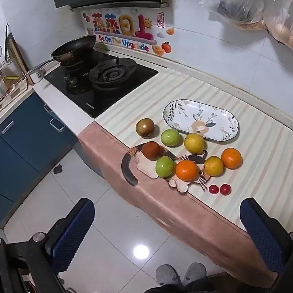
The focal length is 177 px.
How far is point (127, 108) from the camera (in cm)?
70.1
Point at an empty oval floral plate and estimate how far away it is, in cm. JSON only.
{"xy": [201, 119], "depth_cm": 64.5}
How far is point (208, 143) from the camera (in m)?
0.592
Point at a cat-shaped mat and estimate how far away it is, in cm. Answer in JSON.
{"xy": [148, 166], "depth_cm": 55.2}
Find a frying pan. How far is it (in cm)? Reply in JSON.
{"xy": [73, 51], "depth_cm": 80.1}
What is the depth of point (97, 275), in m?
0.941
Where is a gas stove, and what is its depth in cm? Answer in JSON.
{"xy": [104, 81], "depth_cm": 78.1}
